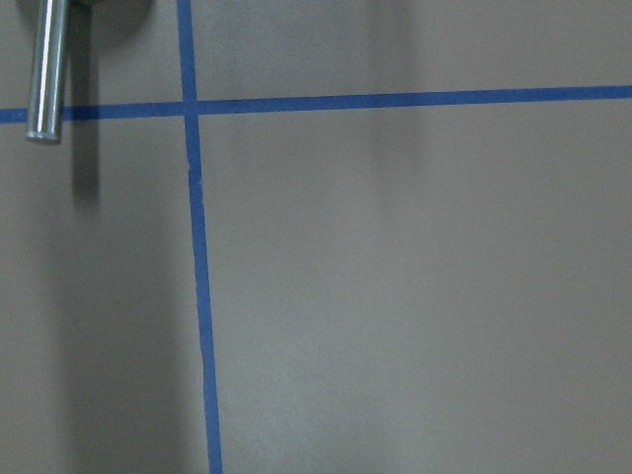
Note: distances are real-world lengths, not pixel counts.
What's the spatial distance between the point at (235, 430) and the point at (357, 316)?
0.13 meters
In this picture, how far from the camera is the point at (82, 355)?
0.33 meters
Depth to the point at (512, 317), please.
0.36 meters
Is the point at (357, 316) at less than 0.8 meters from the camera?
yep
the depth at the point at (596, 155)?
0.36 meters
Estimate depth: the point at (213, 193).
0.33 meters
